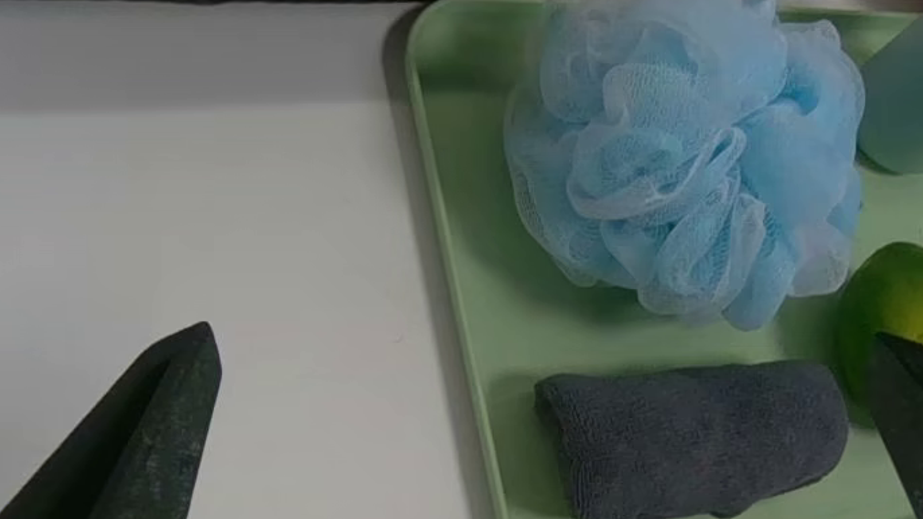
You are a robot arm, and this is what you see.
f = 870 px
estimated width of the dark grey towel:
56mm
the dark grey towel depth:
310mm
